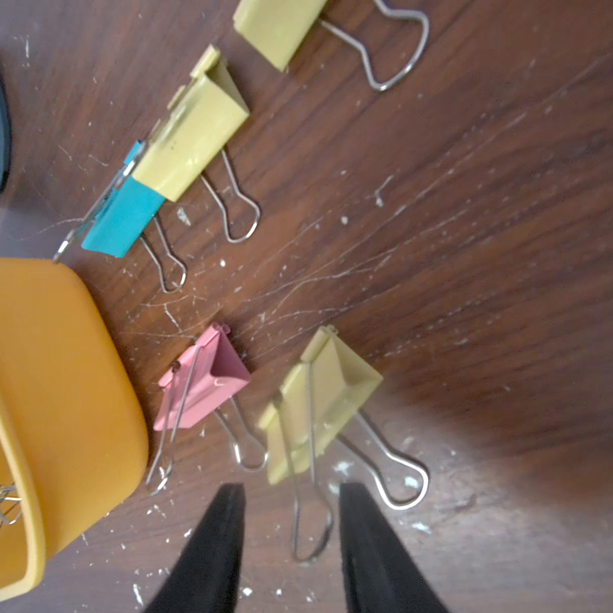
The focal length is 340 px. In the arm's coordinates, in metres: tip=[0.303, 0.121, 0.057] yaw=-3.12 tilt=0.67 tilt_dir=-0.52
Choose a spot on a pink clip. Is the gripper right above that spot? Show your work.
Pink clip: at (221, 375)
Going straight down, the gripper lands at: (340, 441)
Error right in the picture: about -0.048 m
Error up in the picture: about 0.019 m
Picture right, in the arm's axes = (cos(yaw), sin(yaw)) = (cos(-3.12), sin(-3.12)) = (-1.000, -0.022)
Picture up, in the arm's axes = (-sin(yaw), cos(yaw)) = (0.022, -1.000)
Move = error right * picture right + error up * picture up = -0.048 * (-1.000, -0.022) + 0.019 * (0.022, -1.000) = (0.048, -0.018) m
Target = tip + move = (0.303, 0.121) + (0.048, -0.018) = (0.351, 0.103) m
Distance to move = sqrt(0.048^2 + (-0.018)^2) = 0.051 m
Lined up (within 0.02 m)? 0.051 >= 0.02, so no
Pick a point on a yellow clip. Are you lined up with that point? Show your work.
Yellow clip: at (207, 107)
Going straight down, the gripper lands at: (340, 441)
Error right in the picture: about -0.047 m
Error up in the picture: about 0.114 m
Picture right, in the arm's axes = (cos(yaw), sin(yaw)) = (cos(-3.12), sin(-3.12)) = (-1.000, -0.022)
Picture up, in the arm's axes = (-sin(yaw), cos(yaw)) = (0.022, -1.000)
Move = error right * picture right + error up * picture up = -0.047 * (-1.000, -0.022) + 0.114 * (0.022, -1.000) = (0.050, -0.113) m
Target = tip + move = (0.303, 0.121) + (0.050, -0.113) = (0.353, 0.008) m
Distance to move = sqrt(0.050^2 + (-0.113)^2) = 0.124 m
Lined up (within 0.02 m)? 0.124 >= 0.02, so no
